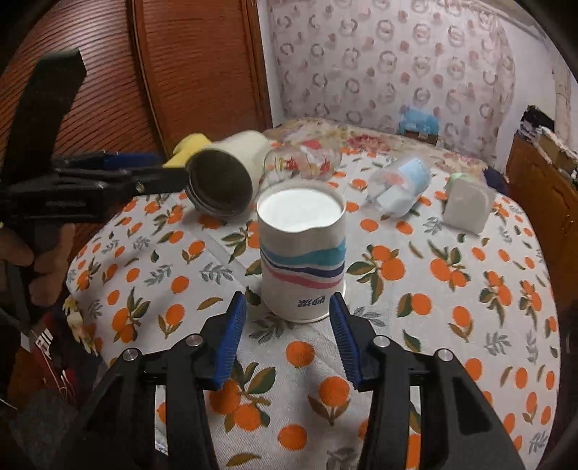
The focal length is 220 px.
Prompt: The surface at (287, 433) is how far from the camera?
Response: 10.5 centimeters

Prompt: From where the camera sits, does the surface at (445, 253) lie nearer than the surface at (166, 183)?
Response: No

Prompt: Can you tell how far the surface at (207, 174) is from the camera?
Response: 26.2 centimeters

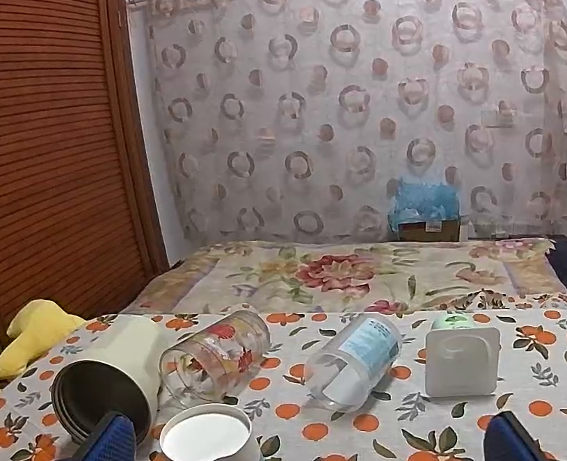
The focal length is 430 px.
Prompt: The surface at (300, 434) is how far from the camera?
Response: 31.0 centimeters

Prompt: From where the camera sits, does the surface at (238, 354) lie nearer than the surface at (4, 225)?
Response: Yes

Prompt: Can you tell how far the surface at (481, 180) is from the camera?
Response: 202.2 centimeters

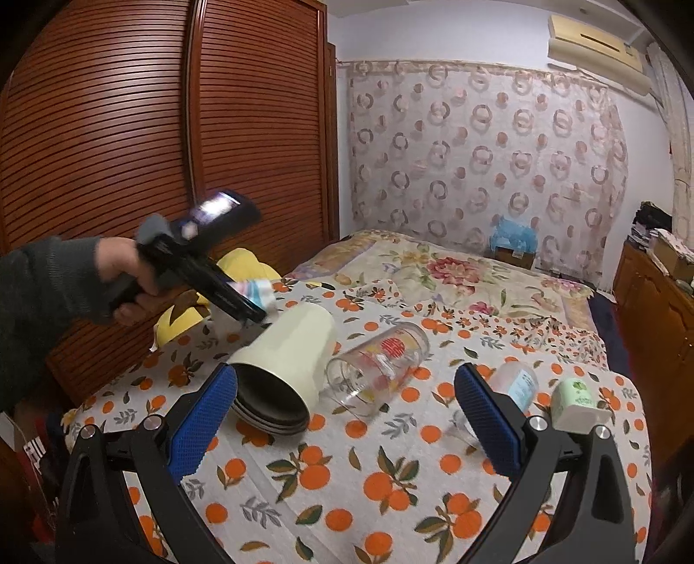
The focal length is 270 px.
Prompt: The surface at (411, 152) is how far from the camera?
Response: 183.4 centimeters

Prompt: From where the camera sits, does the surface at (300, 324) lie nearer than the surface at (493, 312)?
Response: Yes

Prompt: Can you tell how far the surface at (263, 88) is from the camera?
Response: 77.7 centimeters

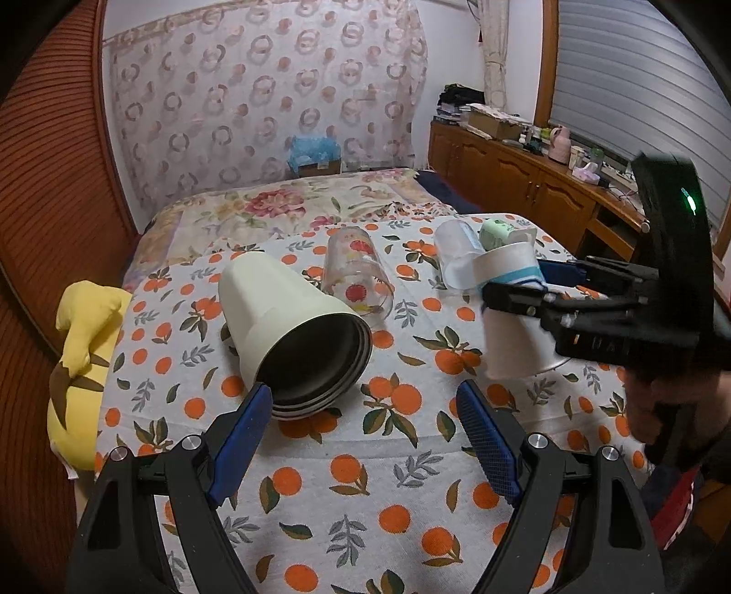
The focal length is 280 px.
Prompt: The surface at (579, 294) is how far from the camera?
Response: 31.3 centimeters

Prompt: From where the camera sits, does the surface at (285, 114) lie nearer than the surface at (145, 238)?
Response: No

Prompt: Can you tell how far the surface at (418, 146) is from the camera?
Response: 203.0 centimeters

